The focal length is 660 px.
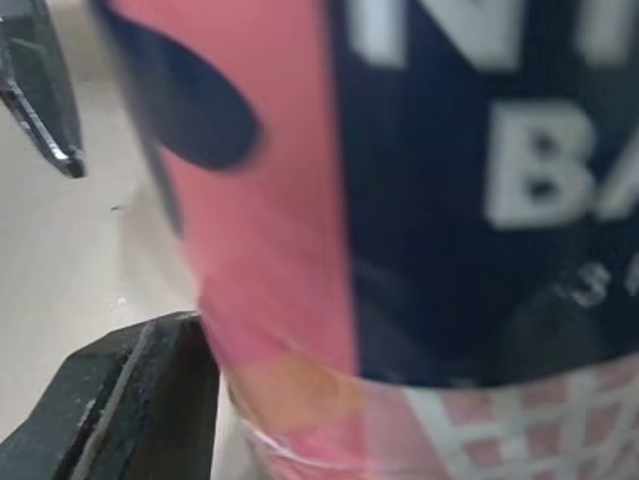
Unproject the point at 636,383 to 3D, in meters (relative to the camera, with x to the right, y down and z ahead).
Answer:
(0.030, 0.013, 0.058)

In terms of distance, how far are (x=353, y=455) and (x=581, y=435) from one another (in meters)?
0.02

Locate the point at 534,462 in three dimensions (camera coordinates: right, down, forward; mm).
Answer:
(20, 21, 60)

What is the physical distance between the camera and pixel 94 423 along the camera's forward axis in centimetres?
6.5

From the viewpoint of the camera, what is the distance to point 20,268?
0.480 feet

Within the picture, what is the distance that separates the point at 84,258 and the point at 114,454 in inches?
3.66

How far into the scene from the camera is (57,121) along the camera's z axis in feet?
0.44

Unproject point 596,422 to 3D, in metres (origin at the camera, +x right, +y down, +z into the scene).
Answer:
(0.026, 0.017, 0.058)

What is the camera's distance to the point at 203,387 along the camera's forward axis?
85 millimetres

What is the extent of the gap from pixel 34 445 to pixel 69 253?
93 mm

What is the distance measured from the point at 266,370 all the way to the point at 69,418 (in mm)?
20

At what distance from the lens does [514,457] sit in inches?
2.33

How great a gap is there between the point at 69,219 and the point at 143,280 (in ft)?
0.10

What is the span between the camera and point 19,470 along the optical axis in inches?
2.36

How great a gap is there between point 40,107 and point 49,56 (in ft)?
0.05

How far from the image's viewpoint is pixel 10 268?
14.7 cm

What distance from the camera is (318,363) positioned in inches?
2.29

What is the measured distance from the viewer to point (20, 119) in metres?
0.14
